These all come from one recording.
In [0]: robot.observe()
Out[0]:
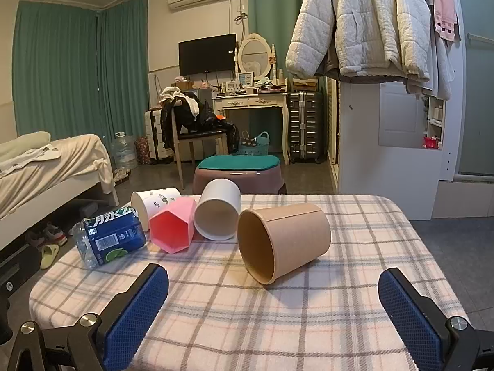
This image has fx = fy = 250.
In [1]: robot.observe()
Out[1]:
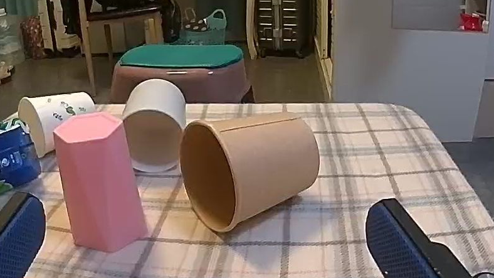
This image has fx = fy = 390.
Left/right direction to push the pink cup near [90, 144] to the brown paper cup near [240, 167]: right.
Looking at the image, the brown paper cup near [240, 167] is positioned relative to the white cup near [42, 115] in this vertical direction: down.
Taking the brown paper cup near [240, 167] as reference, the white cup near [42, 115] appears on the left side in the photo.
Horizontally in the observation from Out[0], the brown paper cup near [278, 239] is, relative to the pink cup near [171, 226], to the right.
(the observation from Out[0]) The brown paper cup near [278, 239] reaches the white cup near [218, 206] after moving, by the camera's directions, 85 mm left, 30 mm up and 103 mm forward.
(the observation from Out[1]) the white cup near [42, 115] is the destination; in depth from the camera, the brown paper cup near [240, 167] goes farther
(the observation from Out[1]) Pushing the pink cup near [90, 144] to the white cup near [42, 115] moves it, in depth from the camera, farther
